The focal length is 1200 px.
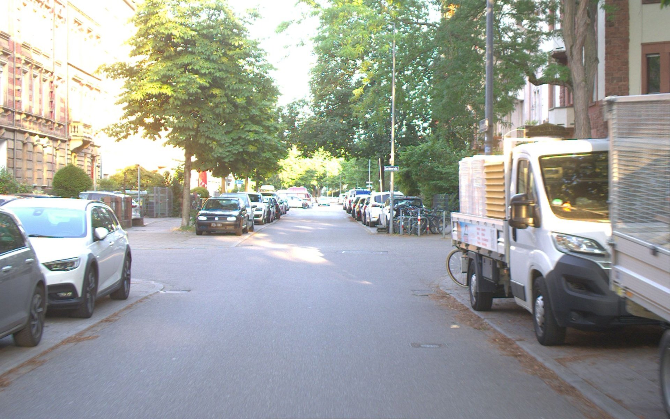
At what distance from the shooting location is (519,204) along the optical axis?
13784 mm

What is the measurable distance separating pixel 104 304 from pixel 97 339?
2.50 metres

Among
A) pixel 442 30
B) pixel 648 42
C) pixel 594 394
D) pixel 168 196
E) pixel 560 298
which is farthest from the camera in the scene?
pixel 168 196

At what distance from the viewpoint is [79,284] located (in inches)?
568

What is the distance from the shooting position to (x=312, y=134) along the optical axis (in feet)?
244

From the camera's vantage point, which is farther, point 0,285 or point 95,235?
point 95,235

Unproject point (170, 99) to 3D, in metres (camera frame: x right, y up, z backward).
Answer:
(-6.24, 4.03, -45.87)

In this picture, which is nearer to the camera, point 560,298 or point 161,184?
point 560,298

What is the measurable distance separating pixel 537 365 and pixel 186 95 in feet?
115

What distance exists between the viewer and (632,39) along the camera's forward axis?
162 feet

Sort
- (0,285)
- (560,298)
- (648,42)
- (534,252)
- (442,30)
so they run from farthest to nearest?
(648,42)
(442,30)
(534,252)
(560,298)
(0,285)

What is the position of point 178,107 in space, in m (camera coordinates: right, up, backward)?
(-5.82, 3.69, -45.16)

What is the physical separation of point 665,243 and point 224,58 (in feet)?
129

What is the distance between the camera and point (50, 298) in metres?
12.3

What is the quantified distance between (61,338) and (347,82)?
62640 millimetres

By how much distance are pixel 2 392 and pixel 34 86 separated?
51.7 meters

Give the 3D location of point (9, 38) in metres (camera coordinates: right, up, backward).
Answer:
(-15.00, 7.65, -55.41)

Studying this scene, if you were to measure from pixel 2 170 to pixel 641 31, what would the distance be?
94.3ft

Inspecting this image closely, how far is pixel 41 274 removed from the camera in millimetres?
11832

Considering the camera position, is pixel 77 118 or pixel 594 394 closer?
pixel 594 394

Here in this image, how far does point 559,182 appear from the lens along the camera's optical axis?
1239 cm

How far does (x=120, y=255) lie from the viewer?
1639cm

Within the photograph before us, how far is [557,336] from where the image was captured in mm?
12104
